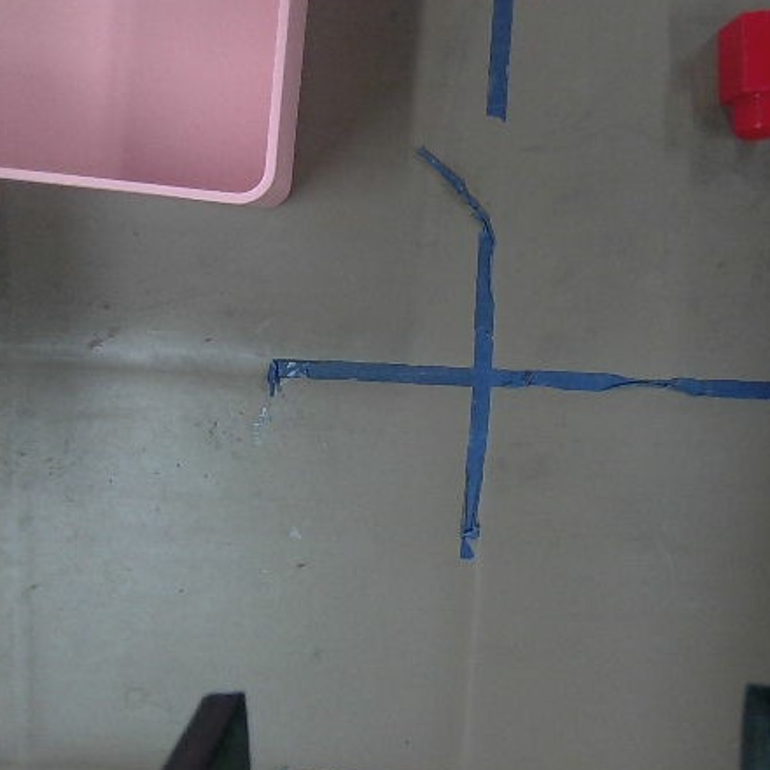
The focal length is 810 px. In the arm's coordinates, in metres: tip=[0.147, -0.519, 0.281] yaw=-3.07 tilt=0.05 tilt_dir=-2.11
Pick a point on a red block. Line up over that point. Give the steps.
Red block: pixel (763, 55)
Where the gripper would land: (440, 482)
Error right in the picture ≈ 0.157 m
Error up in the picture ≈ 0.210 m
Picture right, in the arm's axes = (cos(yaw), sin(yaw)) = (cos(-3.07), sin(-3.07)) = (-0.997, -0.072)
Picture up, in the arm's axes = (-sin(yaw), cos(yaw)) = (0.072, -0.997)
Move = error right × picture right + error up × picture up = 0.157 × (-0.997, -0.072) + 0.210 × (0.072, -0.997) = (-0.141, -0.221) m
Goal = tip + move = (0.147, -0.519) + (-0.141, -0.221) = (0.006, -0.740) m
Distance to move = √((-0.141)² + (-0.221)²) = 0.262 m
Already lined up (within 0.02 m)? 0.262 ≥ 0.02, so no
